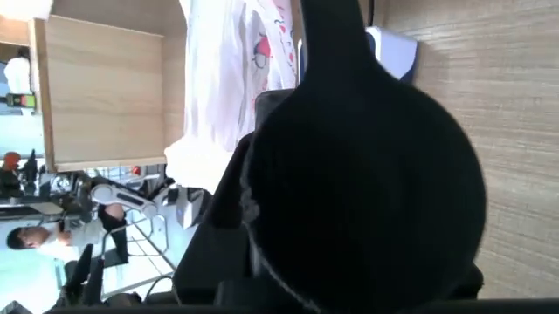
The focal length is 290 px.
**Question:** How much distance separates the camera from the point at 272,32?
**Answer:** about 351 mm

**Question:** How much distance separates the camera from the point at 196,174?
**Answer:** about 388 mm

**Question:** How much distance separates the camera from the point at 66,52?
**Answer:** about 621 mm

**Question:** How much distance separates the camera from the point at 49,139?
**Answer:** about 633 mm

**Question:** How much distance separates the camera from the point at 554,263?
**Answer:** about 194 mm

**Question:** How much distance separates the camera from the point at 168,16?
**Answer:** about 699 mm

